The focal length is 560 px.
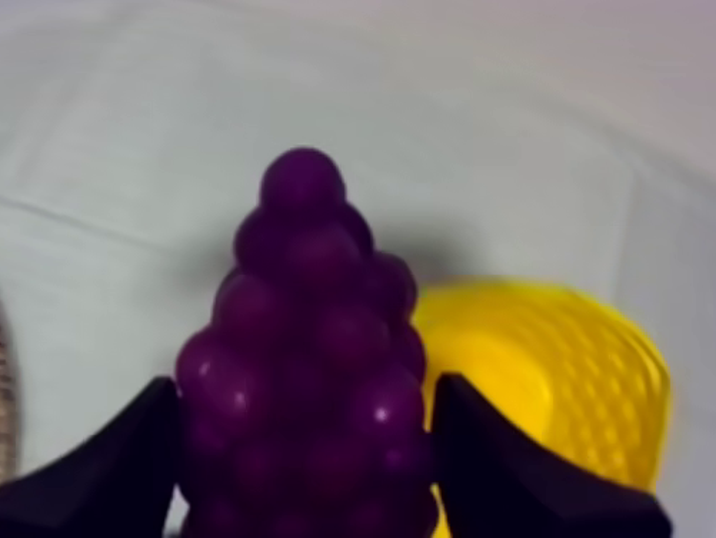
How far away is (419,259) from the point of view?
36.8 centimetres

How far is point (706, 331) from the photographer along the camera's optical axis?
1.267 ft

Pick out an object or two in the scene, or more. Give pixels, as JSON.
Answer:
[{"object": "yellow basket", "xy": [553, 381]}]

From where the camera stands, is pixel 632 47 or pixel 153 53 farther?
pixel 153 53

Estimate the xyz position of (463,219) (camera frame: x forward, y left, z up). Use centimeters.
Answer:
(37.8, -7.3, 3.4)

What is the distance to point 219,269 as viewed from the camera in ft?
1.147

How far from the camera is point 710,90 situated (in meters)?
0.338

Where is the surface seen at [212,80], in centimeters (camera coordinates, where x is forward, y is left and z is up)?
(37.6, 10.4, 13.6)

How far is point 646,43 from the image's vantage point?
326 millimetres

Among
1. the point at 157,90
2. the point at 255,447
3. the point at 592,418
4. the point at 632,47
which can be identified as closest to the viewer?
the point at 255,447

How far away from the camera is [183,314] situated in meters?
0.341

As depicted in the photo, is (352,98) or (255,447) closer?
(255,447)

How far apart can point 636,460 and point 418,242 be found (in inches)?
7.82

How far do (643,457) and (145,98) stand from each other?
403 millimetres

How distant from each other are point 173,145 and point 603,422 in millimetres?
334

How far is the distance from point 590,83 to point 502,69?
0.070m

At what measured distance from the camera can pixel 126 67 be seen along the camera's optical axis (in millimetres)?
369

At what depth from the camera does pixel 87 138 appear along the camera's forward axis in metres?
0.355
